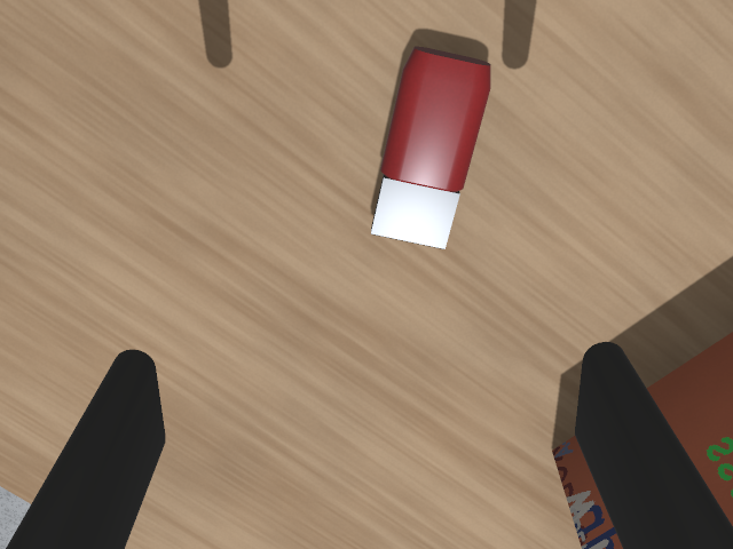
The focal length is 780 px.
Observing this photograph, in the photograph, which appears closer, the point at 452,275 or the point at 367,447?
the point at 452,275

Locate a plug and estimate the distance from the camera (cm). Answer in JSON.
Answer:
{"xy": [430, 145], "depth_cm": 21.2}

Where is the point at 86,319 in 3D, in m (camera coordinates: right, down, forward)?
(-0.090, 0.015, 0.251)

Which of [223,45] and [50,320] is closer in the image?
[223,45]

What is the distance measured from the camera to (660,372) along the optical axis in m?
0.253

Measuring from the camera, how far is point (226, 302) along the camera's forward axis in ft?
0.812

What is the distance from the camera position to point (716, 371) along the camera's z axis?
23.7 cm

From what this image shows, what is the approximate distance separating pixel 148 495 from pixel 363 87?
0.537 ft

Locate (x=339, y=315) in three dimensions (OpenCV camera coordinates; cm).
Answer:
(-0.9, 1.3, 24.8)

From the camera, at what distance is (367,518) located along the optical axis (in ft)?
0.919

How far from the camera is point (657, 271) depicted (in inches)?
9.39

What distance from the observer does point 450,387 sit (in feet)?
0.844

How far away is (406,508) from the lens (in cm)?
27.8

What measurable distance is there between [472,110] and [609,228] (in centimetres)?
5.9

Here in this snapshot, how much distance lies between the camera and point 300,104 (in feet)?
0.727

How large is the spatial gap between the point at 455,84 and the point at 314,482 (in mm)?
147

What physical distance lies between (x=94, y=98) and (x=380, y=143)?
8.2 cm

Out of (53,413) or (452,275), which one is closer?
(452,275)
